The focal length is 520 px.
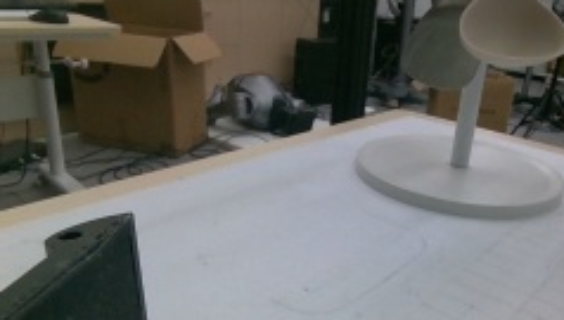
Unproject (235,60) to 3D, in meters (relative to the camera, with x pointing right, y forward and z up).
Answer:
(-0.264, 3.196, 0.589)

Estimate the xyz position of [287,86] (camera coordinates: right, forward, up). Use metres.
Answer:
(0.052, 3.582, 0.493)

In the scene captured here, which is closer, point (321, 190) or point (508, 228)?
point (508, 228)

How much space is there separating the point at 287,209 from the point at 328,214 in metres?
0.034

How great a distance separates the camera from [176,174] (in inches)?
19.36

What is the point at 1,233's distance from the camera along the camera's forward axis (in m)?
0.374

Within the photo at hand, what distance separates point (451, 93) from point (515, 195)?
2.391 metres

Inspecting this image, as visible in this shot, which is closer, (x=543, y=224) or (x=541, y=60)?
(x=541, y=60)

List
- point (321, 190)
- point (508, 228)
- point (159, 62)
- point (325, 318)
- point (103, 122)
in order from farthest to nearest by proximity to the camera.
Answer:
point (103, 122) → point (159, 62) → point (321, 190) → point (508, 228) → point (325, 318)

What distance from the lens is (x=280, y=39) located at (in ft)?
11.271

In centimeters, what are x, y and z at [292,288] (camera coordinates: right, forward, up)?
(0.7, 31.6, -8.0)

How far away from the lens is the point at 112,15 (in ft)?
8.321

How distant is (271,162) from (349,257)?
0.199 m

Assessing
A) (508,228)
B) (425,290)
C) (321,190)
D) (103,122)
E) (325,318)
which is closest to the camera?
(325,318)

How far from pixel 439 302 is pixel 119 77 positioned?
2.212m

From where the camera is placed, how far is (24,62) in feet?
7.223

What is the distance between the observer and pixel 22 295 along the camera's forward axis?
0.067 m

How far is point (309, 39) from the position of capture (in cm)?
338.2

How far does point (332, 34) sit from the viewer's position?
147.56 inches

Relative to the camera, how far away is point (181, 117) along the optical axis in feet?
7.742

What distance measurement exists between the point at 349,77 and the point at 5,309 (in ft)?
5.243

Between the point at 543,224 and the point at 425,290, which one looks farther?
the point at 543,224

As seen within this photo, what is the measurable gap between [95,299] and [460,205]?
0.389 metres
